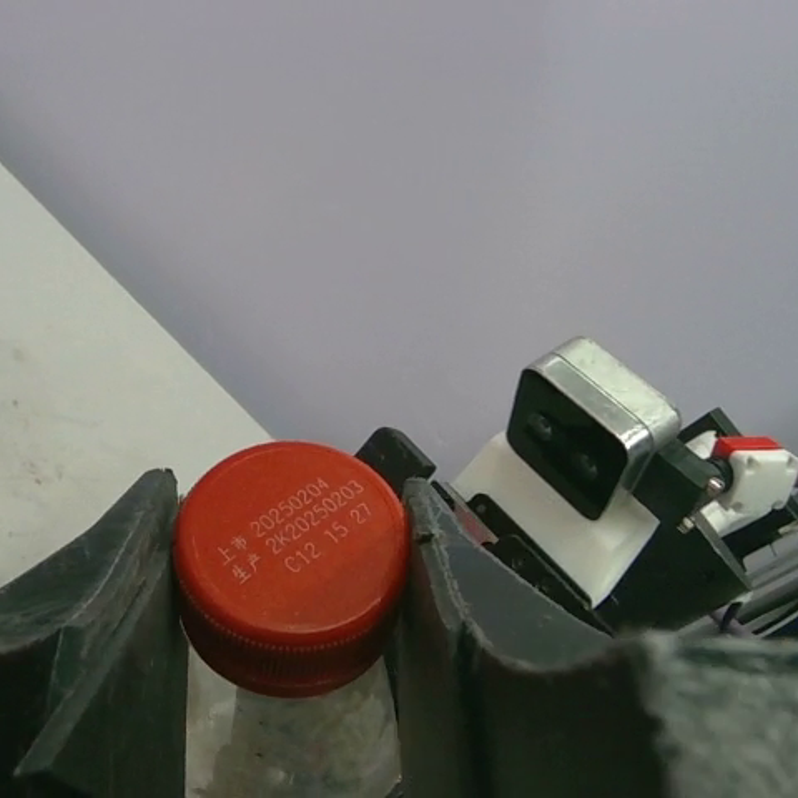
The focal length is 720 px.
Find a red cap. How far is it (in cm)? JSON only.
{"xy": [288, 527], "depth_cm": 11.2}
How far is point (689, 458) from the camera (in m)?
0.196
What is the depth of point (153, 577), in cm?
9.0
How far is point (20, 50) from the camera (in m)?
0.767
